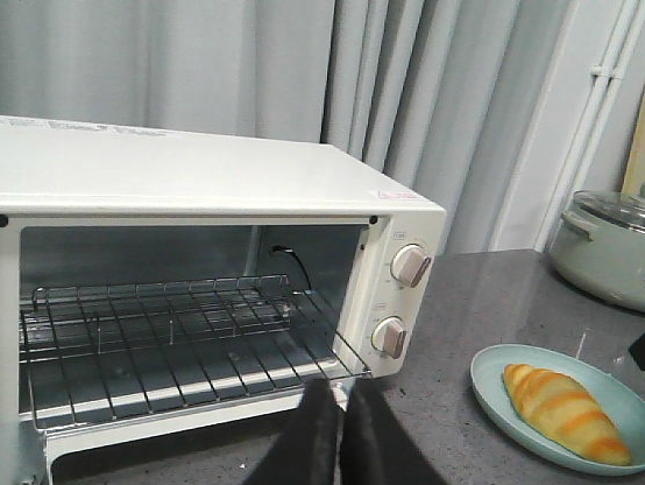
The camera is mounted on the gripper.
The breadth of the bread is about 6.0 centimeters.
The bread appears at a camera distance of 57.8 centimeters.
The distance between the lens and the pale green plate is 62.0 centimeters.
